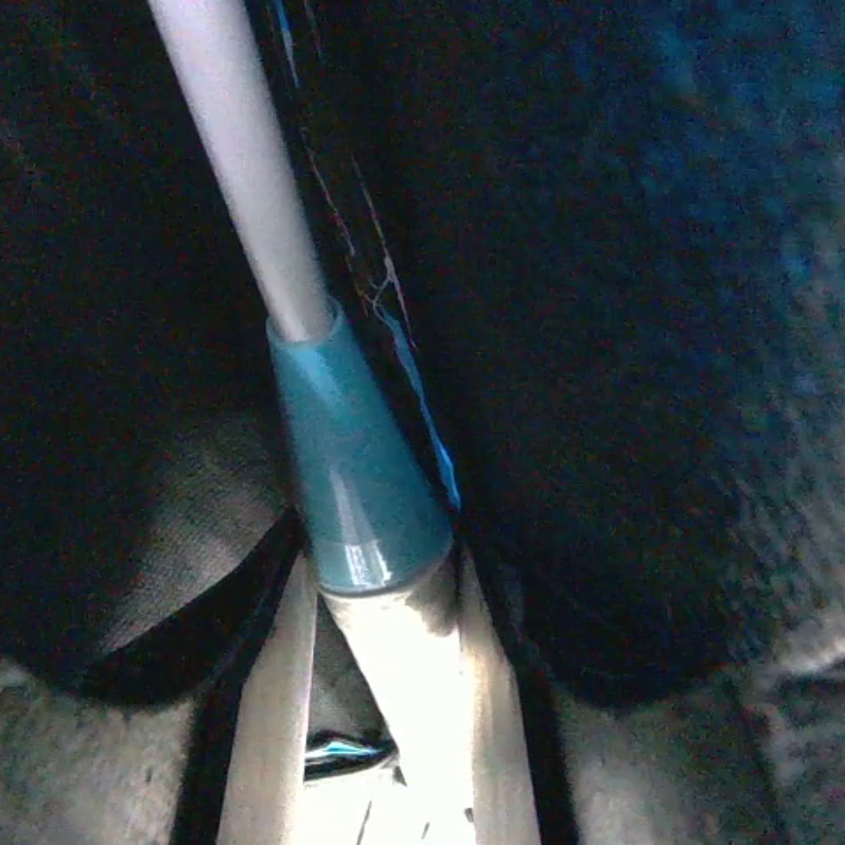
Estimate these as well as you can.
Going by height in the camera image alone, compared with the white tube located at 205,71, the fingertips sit lower.
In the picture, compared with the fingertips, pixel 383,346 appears higher.
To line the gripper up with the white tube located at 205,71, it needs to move 2 centimetres left.
